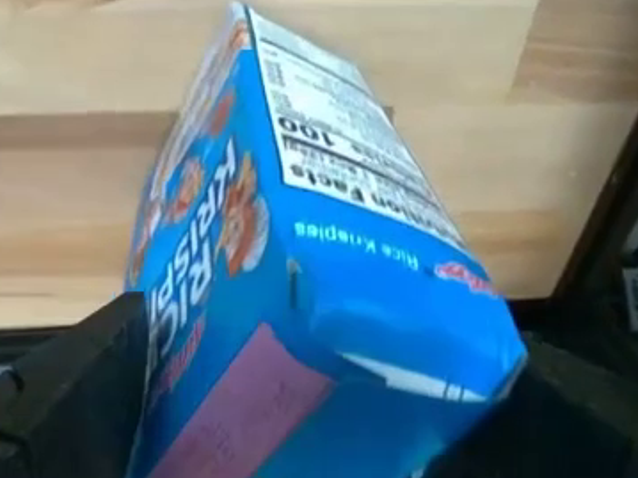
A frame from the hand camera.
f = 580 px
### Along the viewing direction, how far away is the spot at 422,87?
7.7 in.

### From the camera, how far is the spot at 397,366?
2.9 in.

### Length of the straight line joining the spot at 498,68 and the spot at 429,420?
5.9 in.

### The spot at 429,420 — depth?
3.1 in.

